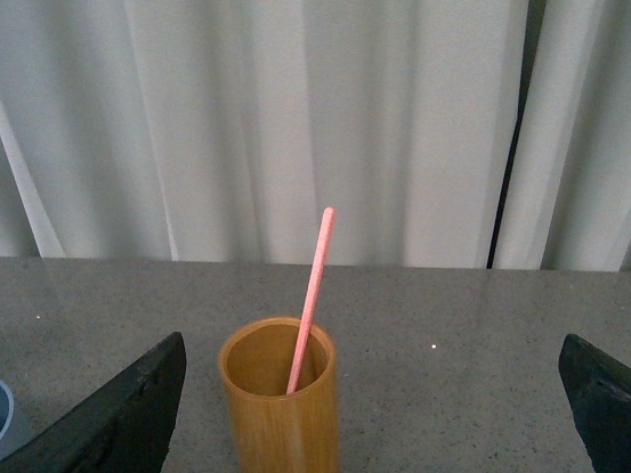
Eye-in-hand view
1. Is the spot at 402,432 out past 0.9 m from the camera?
no
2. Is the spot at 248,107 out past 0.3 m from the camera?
yes
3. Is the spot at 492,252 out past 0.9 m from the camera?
no
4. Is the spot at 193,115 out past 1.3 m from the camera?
no
